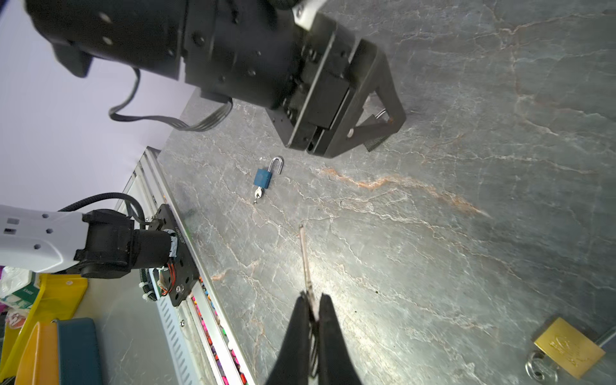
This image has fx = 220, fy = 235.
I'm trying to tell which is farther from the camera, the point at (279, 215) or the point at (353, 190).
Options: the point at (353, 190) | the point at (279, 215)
the point at (279, 215)
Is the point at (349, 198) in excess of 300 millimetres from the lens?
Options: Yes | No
No
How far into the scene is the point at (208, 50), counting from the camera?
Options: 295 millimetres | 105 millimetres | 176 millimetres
105 millimetres
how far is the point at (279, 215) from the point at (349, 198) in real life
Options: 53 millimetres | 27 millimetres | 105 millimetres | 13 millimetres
105 millimetres
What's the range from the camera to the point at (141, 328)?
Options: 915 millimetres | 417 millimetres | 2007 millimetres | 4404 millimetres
417 millimetres
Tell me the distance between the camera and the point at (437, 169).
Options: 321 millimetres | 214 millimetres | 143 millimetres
214 millimetres
